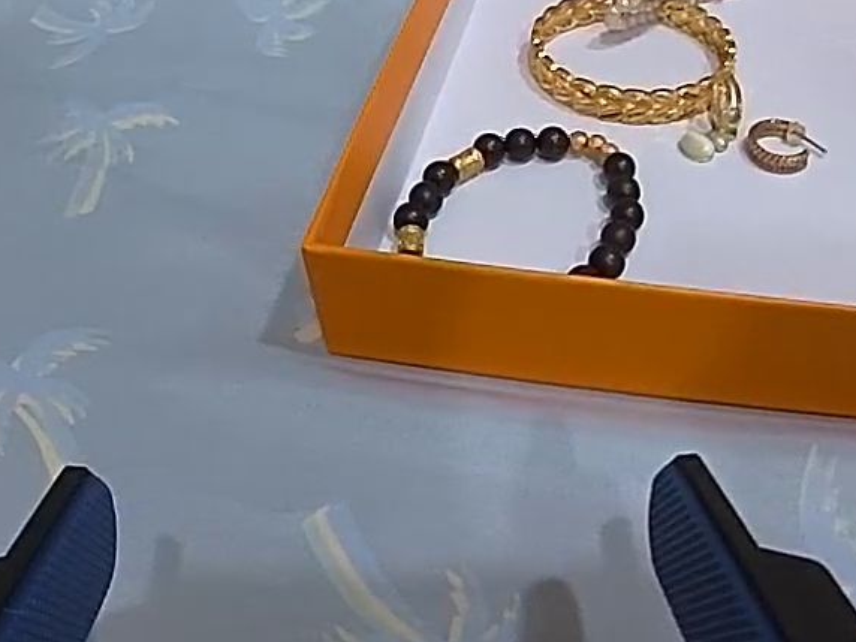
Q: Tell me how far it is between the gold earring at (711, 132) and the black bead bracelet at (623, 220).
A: 4.5 centimeters
